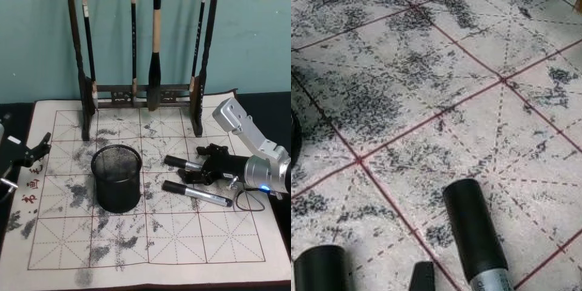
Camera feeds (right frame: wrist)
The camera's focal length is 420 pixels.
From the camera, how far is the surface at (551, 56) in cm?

Approximately 28.2 cm.

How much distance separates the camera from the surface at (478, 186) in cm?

Roughly 20.2 cm.

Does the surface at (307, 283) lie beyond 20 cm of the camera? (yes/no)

No

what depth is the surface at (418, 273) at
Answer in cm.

I'd say 15.7 cm.

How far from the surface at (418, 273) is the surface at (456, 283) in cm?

3.8 cm or so.

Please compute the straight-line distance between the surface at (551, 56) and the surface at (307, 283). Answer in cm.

I'd say 20.5 cm.

